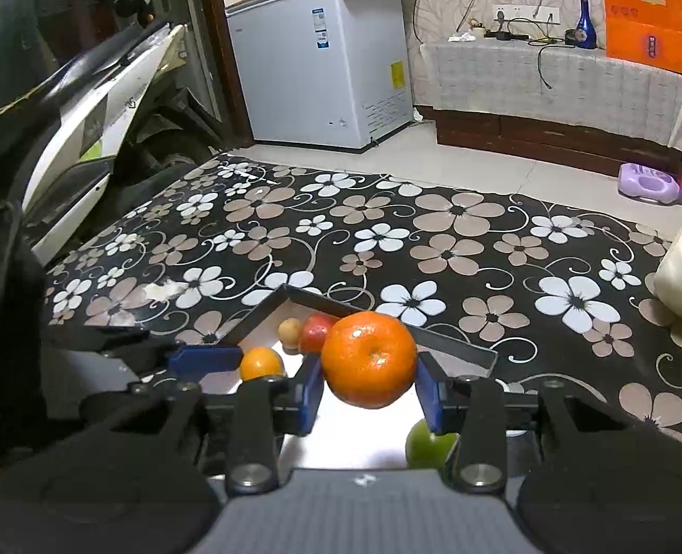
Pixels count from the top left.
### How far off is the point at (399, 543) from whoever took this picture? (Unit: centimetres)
4.4

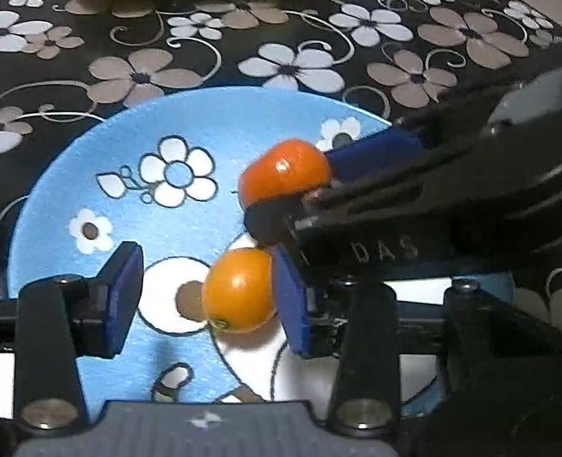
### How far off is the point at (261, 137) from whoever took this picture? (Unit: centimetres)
27.3

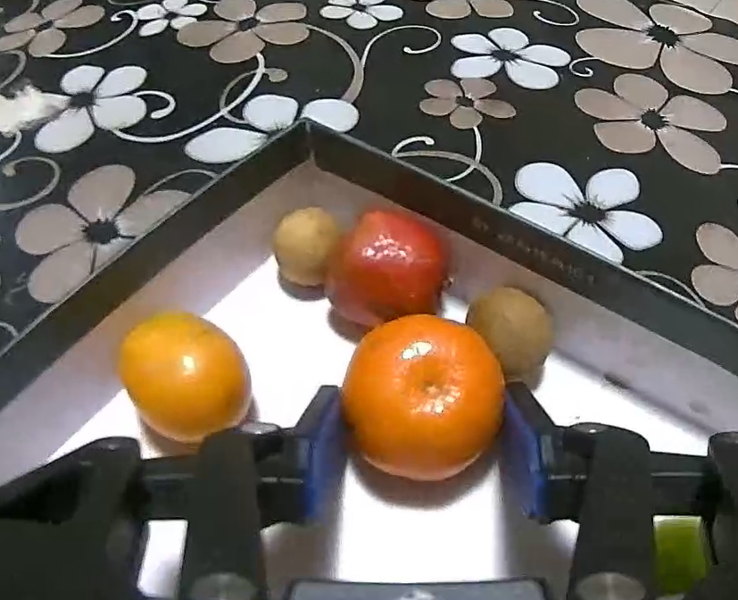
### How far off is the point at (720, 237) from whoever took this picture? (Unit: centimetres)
22.0

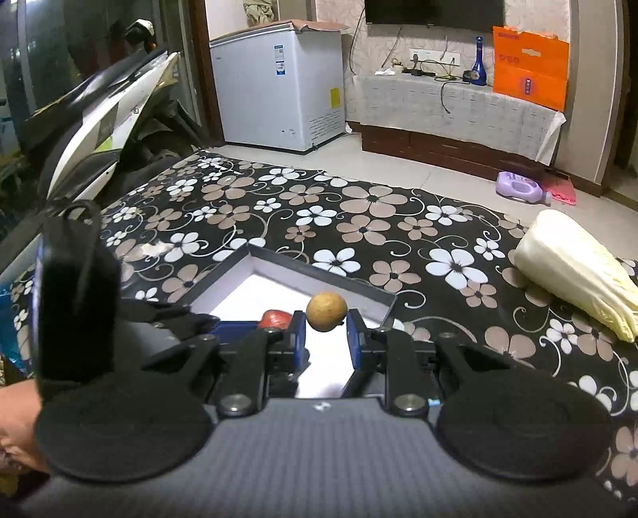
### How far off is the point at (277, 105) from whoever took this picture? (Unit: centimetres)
172.4

